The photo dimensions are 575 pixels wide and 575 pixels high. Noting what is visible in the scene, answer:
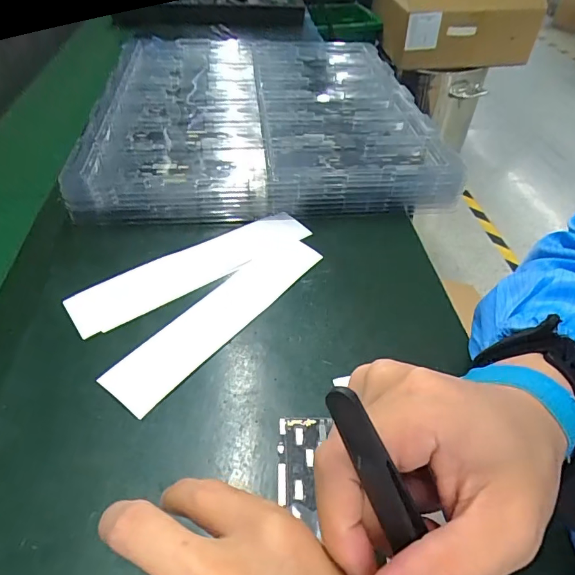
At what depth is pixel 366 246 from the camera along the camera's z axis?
0.434m

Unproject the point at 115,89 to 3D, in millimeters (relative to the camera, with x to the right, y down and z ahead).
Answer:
(-236, -272, 584)

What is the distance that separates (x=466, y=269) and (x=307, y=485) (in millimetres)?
1337

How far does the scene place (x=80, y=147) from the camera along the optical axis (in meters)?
0.476

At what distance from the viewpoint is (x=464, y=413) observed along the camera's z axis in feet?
0.463

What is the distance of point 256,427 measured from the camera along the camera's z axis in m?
0.288

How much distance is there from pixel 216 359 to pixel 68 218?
0.759 feet

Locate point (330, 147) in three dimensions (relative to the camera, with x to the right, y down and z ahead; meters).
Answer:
(0.050, -0.165, 0.501)

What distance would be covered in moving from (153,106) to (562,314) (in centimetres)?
53.7

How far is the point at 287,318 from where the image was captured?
1.168 feet

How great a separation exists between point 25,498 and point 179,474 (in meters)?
0.089

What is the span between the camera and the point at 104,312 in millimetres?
357

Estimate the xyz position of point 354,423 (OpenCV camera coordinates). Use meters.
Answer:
(0.020, 0.041, 0.128)

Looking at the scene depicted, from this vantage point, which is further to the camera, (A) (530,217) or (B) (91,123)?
(A) (530,217)

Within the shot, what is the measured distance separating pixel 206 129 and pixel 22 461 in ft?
1.366

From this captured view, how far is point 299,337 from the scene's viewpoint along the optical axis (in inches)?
13.53

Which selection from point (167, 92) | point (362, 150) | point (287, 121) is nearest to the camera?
point (362, 150)

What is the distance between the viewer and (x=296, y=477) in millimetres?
264

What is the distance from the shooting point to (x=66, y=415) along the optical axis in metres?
0.289

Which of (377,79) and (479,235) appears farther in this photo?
(479,235)

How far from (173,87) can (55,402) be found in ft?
1.642

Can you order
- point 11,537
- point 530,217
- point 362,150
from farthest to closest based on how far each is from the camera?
point 530,217 > point 362,150 > point 11,537
